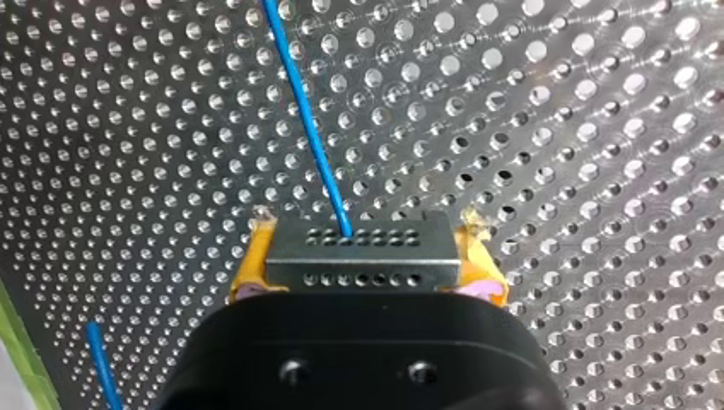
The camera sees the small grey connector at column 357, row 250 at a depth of 0.112m.
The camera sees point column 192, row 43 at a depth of 0.293m.
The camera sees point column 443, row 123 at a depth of 0.265m.
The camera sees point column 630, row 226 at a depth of 0.255m.
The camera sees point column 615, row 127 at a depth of 0.238m.
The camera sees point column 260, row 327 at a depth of 0.080m.
